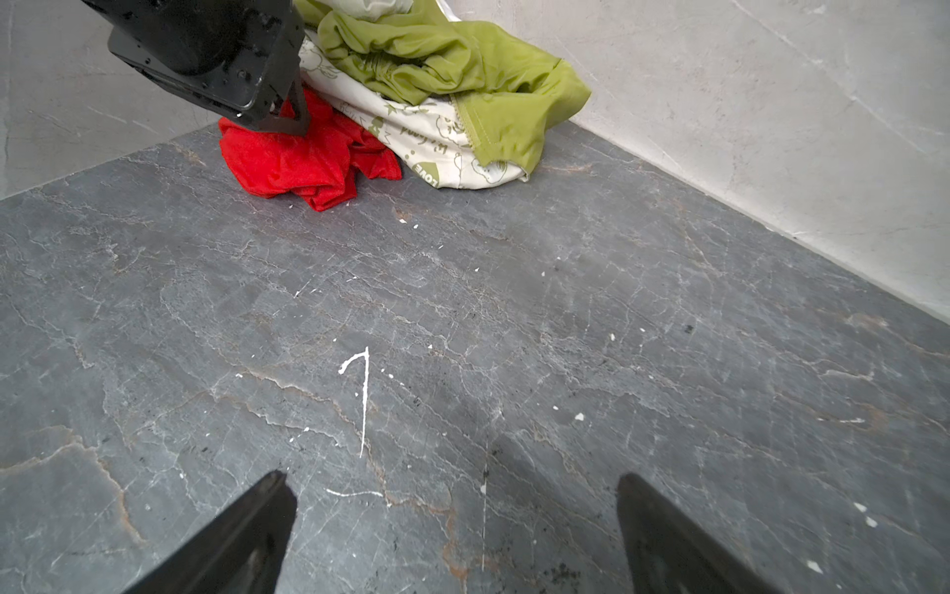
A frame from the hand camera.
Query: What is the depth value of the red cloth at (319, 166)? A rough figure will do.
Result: approximately 29 centimetres
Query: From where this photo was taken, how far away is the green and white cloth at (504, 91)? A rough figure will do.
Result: approximately 31 centimetres
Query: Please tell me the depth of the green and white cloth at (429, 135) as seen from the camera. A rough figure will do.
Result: approximately 29 centimetres
